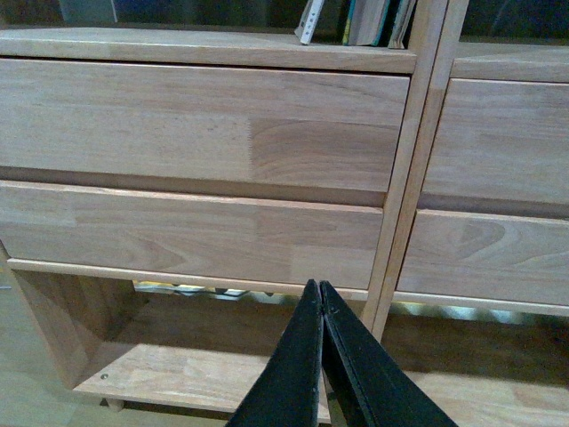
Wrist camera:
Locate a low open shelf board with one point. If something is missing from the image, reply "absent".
[179, 374]

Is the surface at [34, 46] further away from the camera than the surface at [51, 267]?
No

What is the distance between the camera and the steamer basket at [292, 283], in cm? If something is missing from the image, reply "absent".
absent

